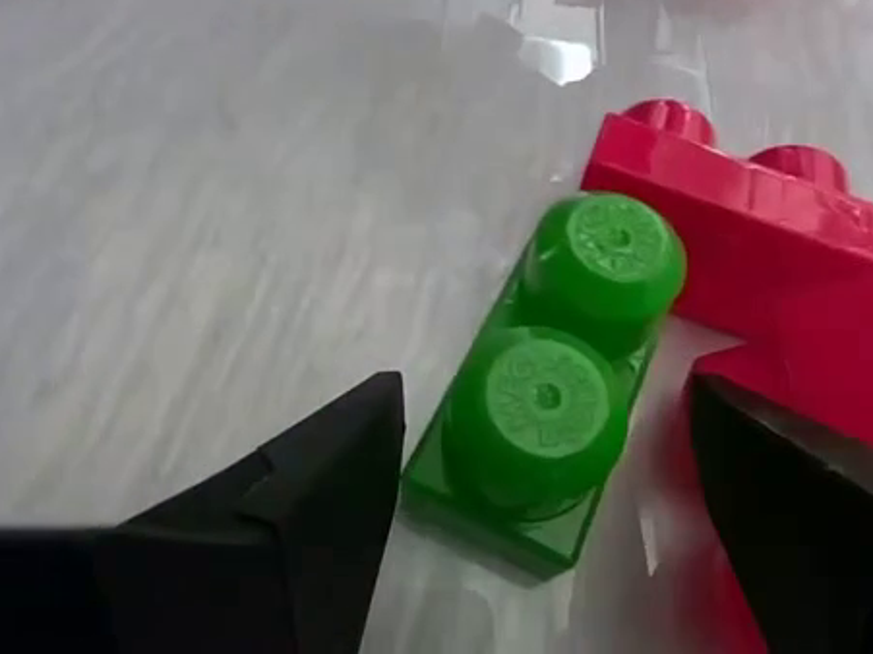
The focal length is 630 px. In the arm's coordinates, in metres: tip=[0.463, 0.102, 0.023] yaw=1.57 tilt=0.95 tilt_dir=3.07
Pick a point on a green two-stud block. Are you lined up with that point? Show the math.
Green two-stud block: pixel (556, 372)
Going straight down, the gripper lands at: (545, 412)
Error right in the image ≈ 0.000 m
Error up in the image ≈ 0.003 m
Image right, in the arm's axes = (cos(yaw), sin(yaw)) = (cos(1.57), sin(1.57)) = (0.001, 1.000)
Image up, in the arm's axes = (-sin(yaw), cos(yaw)) = (-1.000, 0.001)
Move = error right × image right + error up × image up = 0.000 × (0.001, 1.000) + 0.003 × (-1.000, 0.001) = (-0.003, 0.000) m
Goal = tip + move = (0.463, 0.102) + (-0.003, 0.000) = (0.460, 0.102) m
Length of the move = √((-0.003)² + 0.000²) = 0.003 m
Lined up (within 0.02 m)? 0.003 < 0.02, so yes
